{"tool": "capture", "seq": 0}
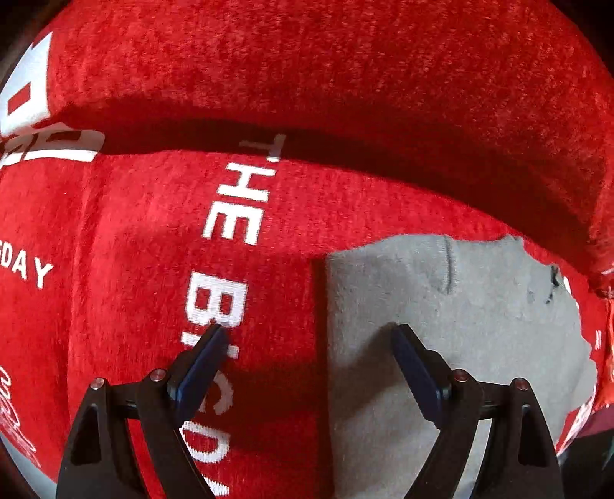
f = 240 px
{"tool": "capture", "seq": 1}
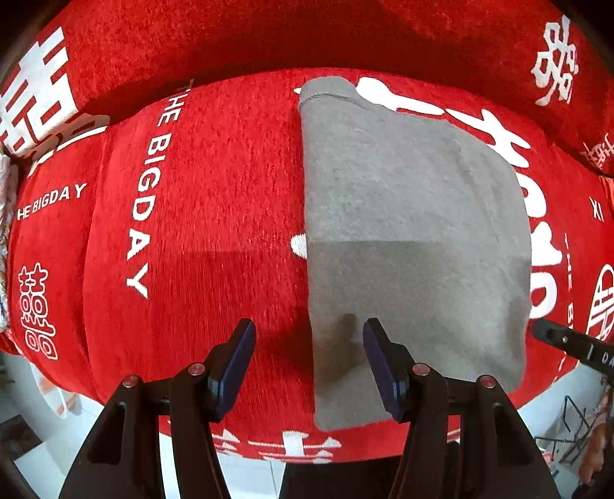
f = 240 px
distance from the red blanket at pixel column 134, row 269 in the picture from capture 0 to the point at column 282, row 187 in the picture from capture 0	12 cm.
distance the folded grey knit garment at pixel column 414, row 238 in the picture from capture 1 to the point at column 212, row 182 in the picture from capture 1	20 cm.
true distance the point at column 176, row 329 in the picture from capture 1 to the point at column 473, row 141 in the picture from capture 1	36 cm.
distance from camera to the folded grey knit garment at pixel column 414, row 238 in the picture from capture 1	16 cm.
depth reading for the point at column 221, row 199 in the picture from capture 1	22 cm.
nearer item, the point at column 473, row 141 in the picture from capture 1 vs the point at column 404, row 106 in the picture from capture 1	The point at column 473, row 141 in the picture from capture 1.
